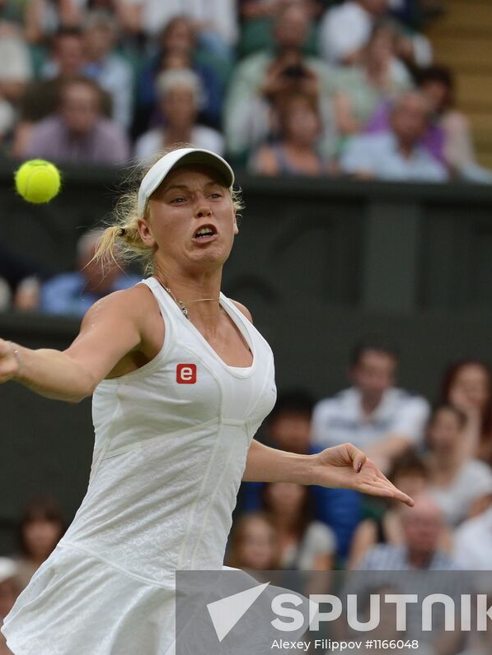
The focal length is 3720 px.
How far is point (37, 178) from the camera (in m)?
9.750
